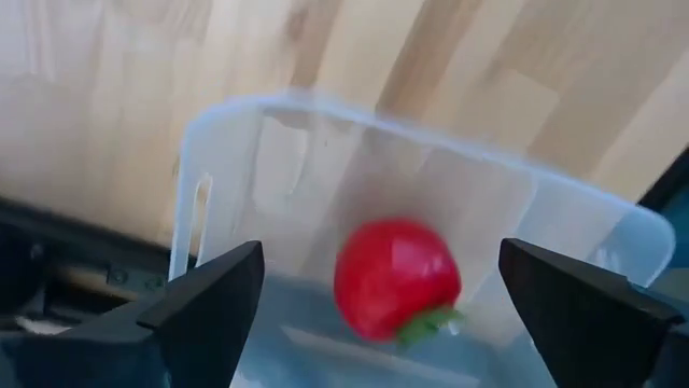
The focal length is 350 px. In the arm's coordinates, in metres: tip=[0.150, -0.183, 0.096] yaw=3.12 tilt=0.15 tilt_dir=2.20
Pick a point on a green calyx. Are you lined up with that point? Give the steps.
Green calyx: at (424, 324)
Where the gripper would land: (349, 150)
Offset right in the picture ≈ 0.029 m
Offset up in the picture ≈ -0.063 m
Picture right, in the arm's axes = (cos(yaw), sin(yaw)) = (cos(3.12), sin(3.12)) = (-1.000, 0.022)
Picture up, in the arm's axes = (-sin(yaw), cos(yaw)) = (-0.022, -1.000)
Move = offset right * picture right + offset up * picture up = 0.029 * (-1.000, 0.022) + (-0.063) * (-0.022, -1.000) = (-0.028, 0.064) m
Goal = tip + move = (0.150, -0.183) + (-0.028, 0.064) = (0.122, -0.119) m
Distance to move = sqrt((-0.028)^2 + 0.064^2) = 0.070 m
Lined up (within 0.02 m)? 0.070 >= 0.02, so no
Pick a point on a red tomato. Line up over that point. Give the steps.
Red tomato: at (398, 280)
Where the gripper would land: (349, 150)
Offset right in the picture ≈ 0.018 m
Offset up in the picture ≈ -0.044 m
Picture right, in the arm's axes = (cos(yaw), sin(yaw)) = (cos(3.12), sin(3.12)) = (-1.000, 0.022)
Picture up, in the arm's axes = (-sin(yaw), cos(yaw)) = (-0.022, -1.000)
Move = offset right * picture right + offset up * picture up = 0.018 * (-1.000, 0.022) + (-0.044) * (-0.022, -1.000) = (-0.017, 0.044) m
Goal = tip + move = (0.150, -0.183) + (-0.017, 0.044) = (0.133, -0.139) m
Distance to move = sqrt((-0.017)^2 + 0.044^2) = 0.047 m
Lined up to begin with (within 0.02 m)? 0.047 >= 0.02, so no
